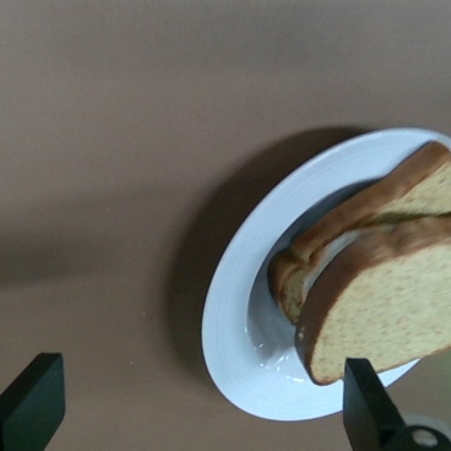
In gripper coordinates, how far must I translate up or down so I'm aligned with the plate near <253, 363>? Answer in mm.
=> down: 52 mm
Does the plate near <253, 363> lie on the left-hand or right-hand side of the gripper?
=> right
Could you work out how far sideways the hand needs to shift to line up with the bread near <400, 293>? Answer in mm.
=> right: 103 mm
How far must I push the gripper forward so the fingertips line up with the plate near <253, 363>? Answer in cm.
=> 13.6 cm
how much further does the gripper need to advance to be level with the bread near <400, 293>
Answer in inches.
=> 4.0 in
